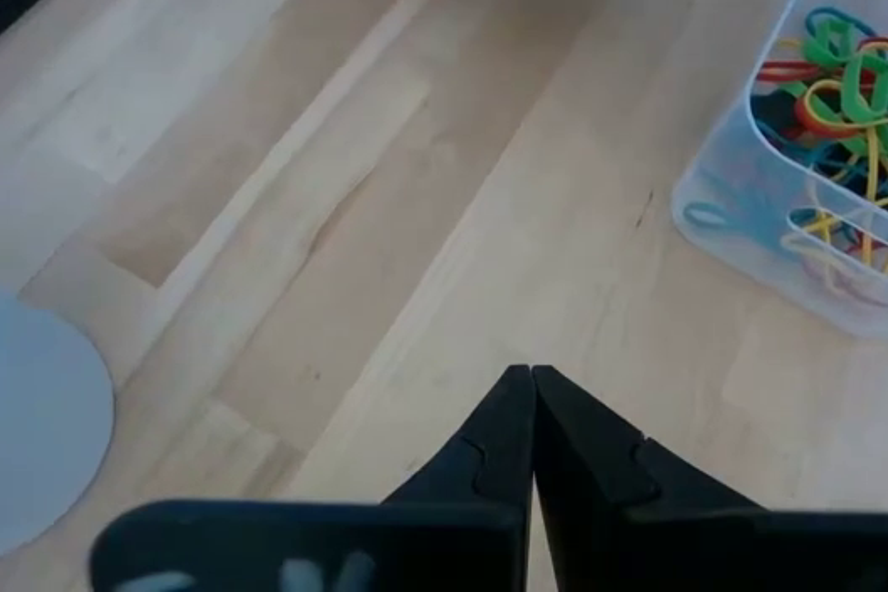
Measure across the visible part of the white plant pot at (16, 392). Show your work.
Real size ≈ 8.6 cm
Endpoints: (16, 301), (16, 545)
Size in pixels = 545 − 301 = 244 px
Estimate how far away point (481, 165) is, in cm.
26.6
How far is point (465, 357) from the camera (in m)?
0.24
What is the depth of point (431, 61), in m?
0.28
